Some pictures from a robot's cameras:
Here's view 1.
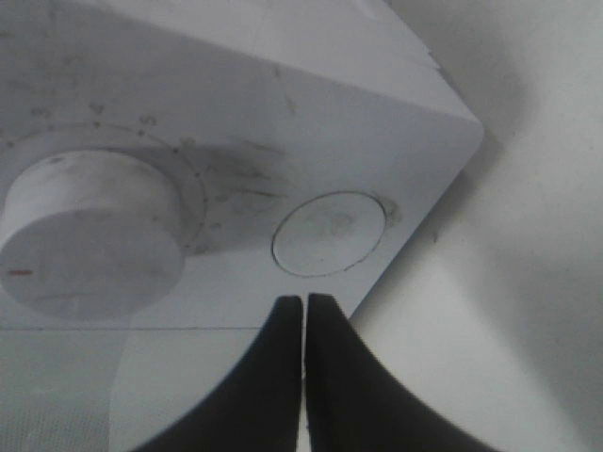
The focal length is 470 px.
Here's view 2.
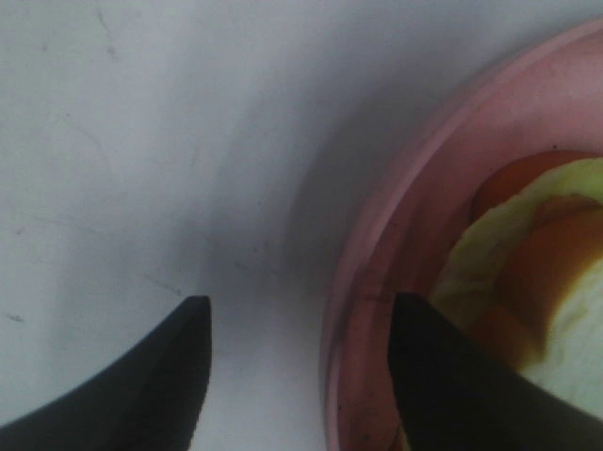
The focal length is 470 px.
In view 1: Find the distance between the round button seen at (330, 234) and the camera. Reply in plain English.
Depth: 5.5 inches.
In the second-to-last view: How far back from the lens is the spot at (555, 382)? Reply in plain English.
About 4.8 inches from the camera.
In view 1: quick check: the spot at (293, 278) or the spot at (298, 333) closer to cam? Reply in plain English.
The spot at (298, 333) is closest.
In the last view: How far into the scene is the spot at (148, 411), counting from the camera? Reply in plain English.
Looks like 2.9 inches.
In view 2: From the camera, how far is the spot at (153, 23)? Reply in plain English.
The spot at (153, 23) sits about 5.0 inches away.
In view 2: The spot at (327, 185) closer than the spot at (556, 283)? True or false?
False.
